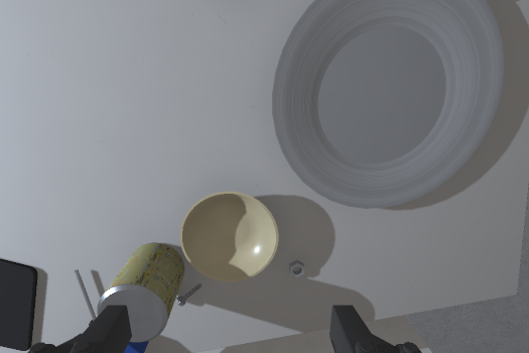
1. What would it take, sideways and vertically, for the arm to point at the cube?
16 cm left; 24 cm down.
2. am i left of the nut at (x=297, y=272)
Yes.
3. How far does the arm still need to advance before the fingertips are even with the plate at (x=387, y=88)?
27 cm.
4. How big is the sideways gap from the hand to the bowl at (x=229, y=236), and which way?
2 cm left.
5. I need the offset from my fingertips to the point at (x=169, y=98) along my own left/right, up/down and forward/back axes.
8 cm left; 9 cm up; 27 cm forward.
